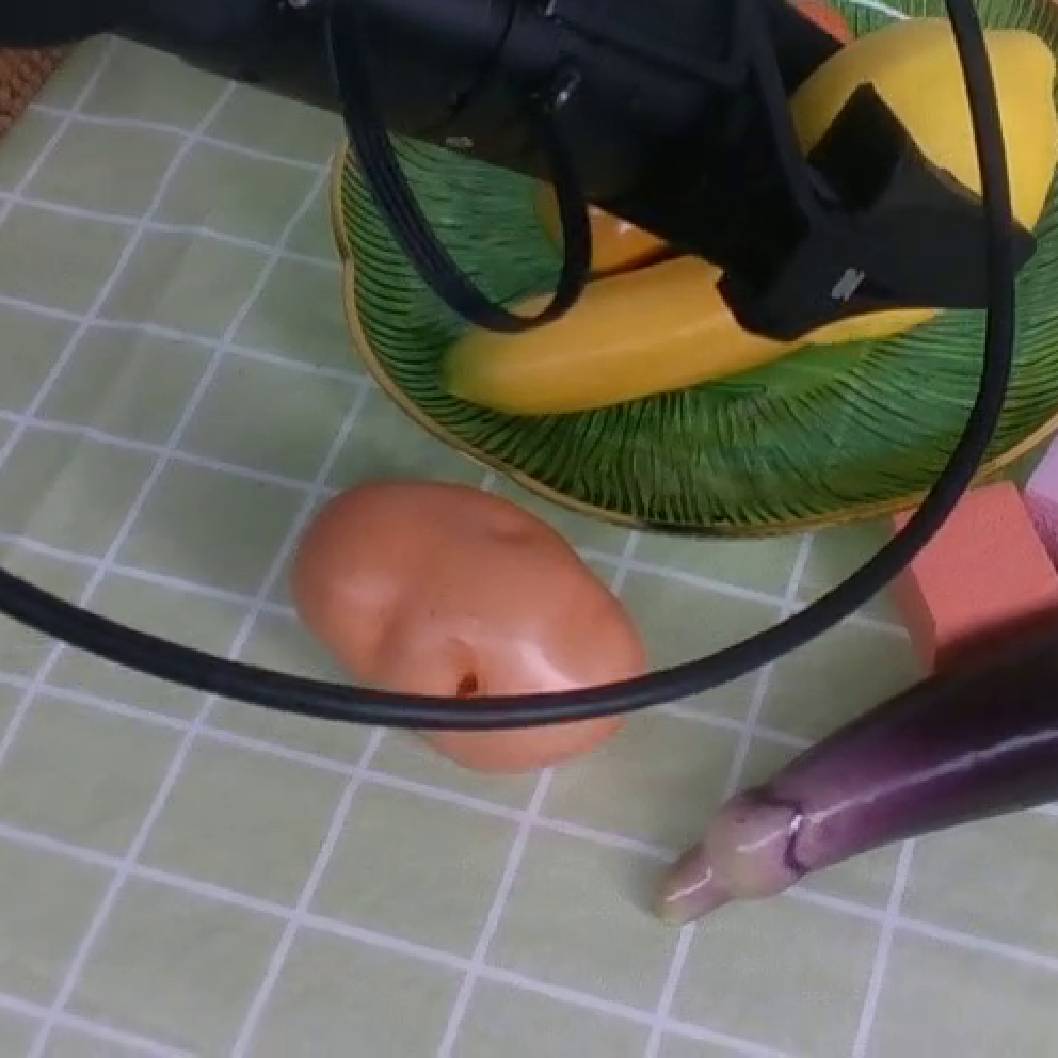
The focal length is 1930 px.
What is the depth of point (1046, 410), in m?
0.535
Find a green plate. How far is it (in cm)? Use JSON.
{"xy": [798, 446], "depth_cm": 56.7}
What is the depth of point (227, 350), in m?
0.596
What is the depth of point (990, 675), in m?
0.483
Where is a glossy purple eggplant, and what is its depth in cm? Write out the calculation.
Pixel: (1035, 724)
Opposite edges: (935, 675), (979, 820)
Span in the image = √((979 − 935)² + (820 − 675)²) = 152 px
Real span ≈ 3.6 cm
Depth = focal length × real span / span in the image = 1930 × 3.6 / 152 = 45.7 cm
